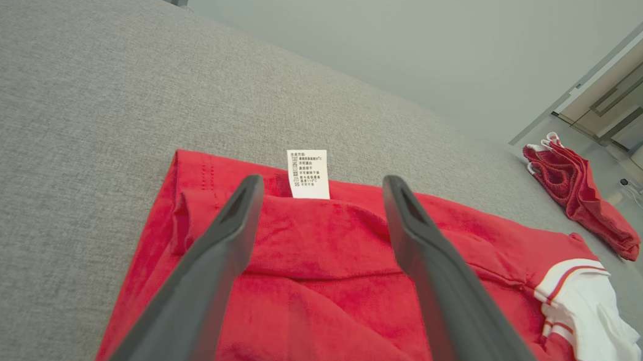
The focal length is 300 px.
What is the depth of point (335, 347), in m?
0.125
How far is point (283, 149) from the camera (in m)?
0.216
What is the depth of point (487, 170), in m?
0.360
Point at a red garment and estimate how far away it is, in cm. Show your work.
Location: (562, 167)
Endpoints: (542, 146), (636, 259)
Apparent size = sqrt((636 - 542)^2 + (259 - 146)^2) = 147 px
Actual size: about 19.5 cm
Distance from the camera = focal length * actual size / apparent size = 300 * 19.5 / 147 = 39.8 cm
